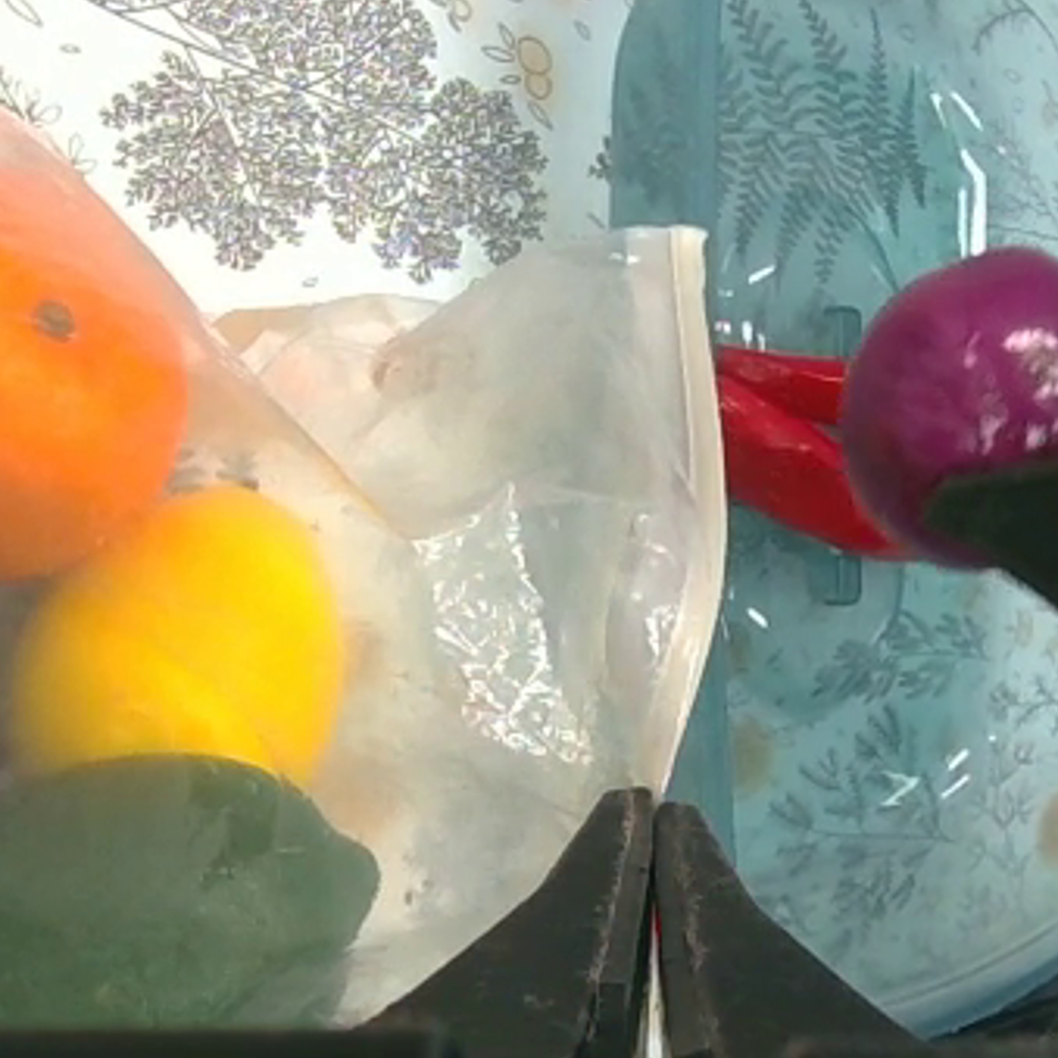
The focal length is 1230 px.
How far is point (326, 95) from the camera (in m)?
0.306
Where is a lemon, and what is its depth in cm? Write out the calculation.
Pixel: (191, 638)
Opposite edges: (26, 626), (341, 637)
Size in pixels = √((341 − 26)² + (637 − 626)²) = 315 px
Physical size ≈ 6.1 cm
Distance = focal length × physical size / size in pixels = 1230 × 6.1 / 315 = 23.8 cm
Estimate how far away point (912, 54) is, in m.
0.444
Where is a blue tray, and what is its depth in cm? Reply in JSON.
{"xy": [931, 775], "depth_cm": 50.3}
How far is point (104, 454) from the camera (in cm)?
22.8
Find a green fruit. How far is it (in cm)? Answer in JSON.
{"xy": [220, 931], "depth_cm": 22.4}
